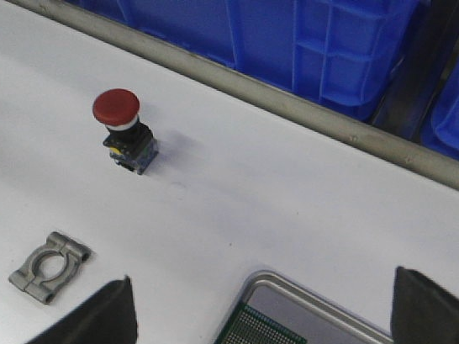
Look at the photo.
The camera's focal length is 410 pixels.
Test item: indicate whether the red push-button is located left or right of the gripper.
left

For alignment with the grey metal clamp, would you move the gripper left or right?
left

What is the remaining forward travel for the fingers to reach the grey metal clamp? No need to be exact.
19 cm

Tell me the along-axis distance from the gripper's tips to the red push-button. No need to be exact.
25 cm

